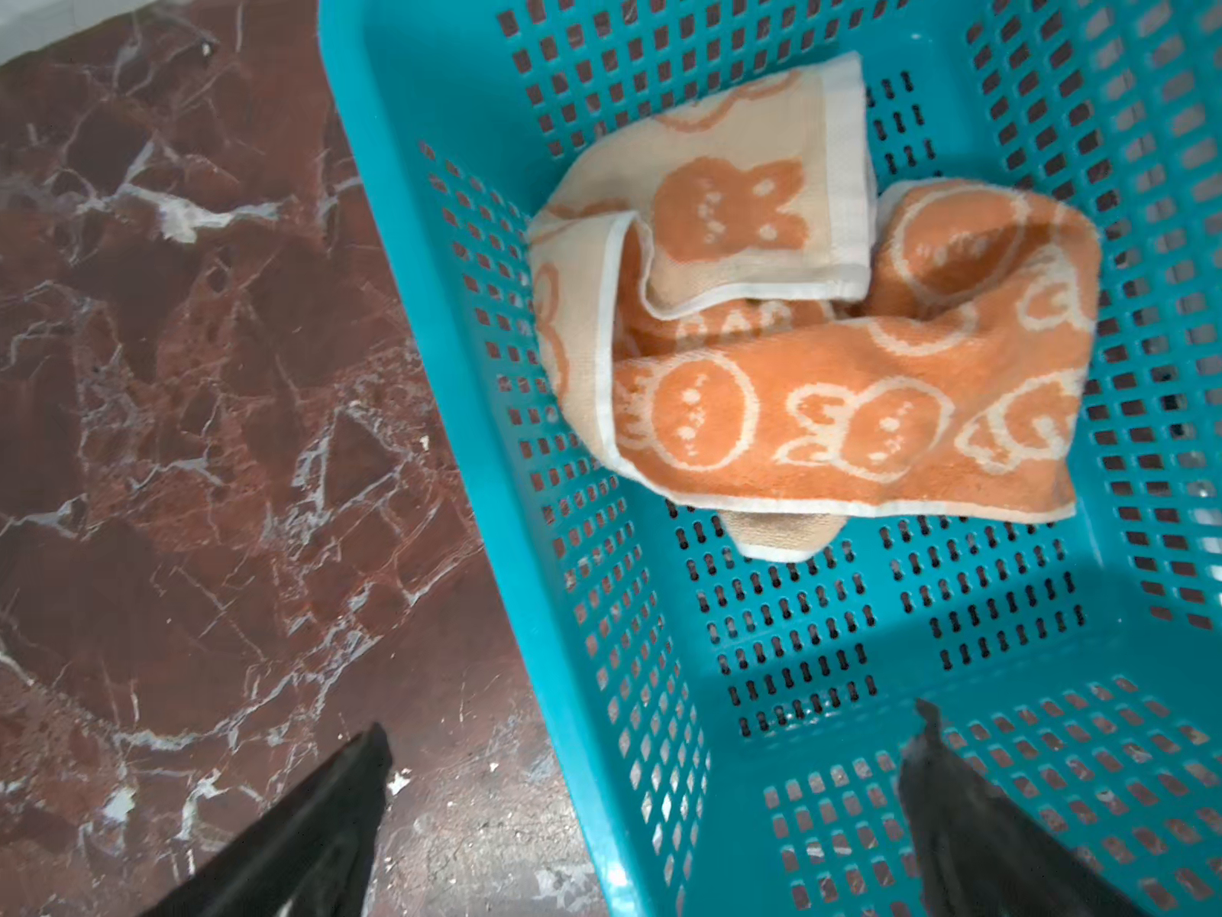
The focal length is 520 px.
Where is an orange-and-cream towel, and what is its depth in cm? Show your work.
Location: (800, 396)
Endpoints: (541, 353), (1098, 264)
Size in pixels = sqrt((1098 - 541)^2 + (353 - 264)^2) = 564 px
Physical size ≈ 20.8 cm
Depth = focal length * physical size / size in pixels = 520 * 20.8 / 564 = 19.2 cm
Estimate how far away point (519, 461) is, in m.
0.158
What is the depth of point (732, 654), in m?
0.247
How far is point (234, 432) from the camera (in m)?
0.267
